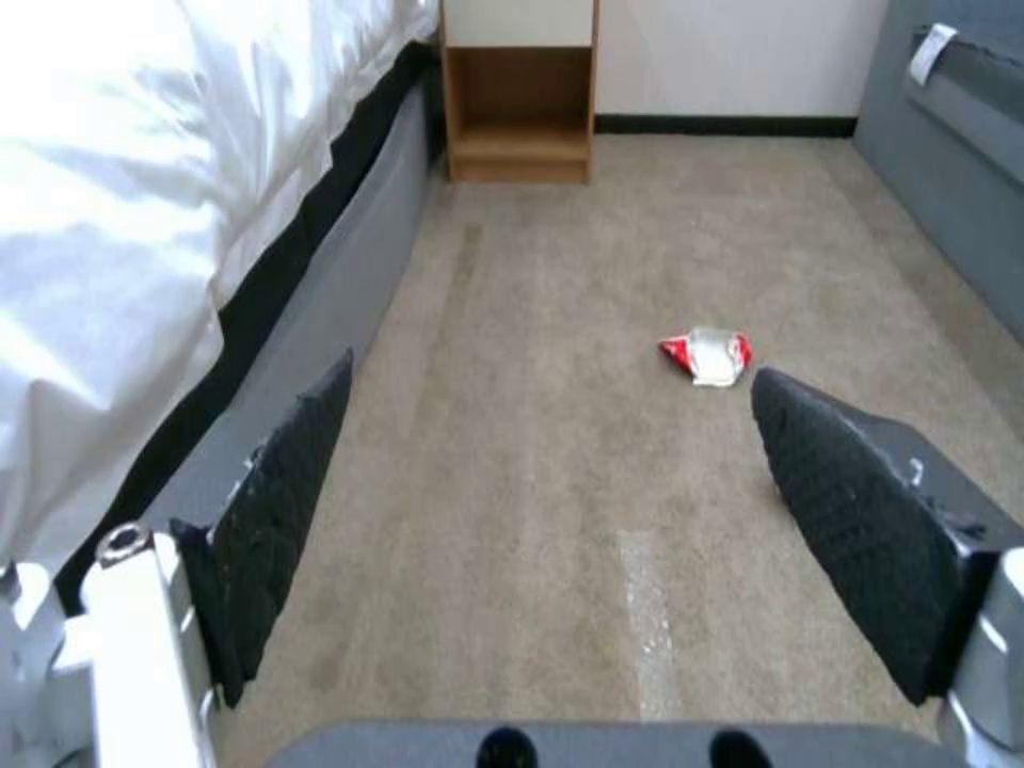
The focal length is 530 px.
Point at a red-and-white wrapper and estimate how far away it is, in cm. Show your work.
Location: (707, 355)
Edges: (669, 357), (751, 357)
Size in pixels = 751 - 669 = 82 px
True size ~ 14.8 cm
Distance from the camera = focal length * true size / size in pixels = 530 * 14.8 / 82 = 95.7 cm
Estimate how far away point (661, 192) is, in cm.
143.7
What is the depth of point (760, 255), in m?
1.216
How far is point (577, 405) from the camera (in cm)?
91.1
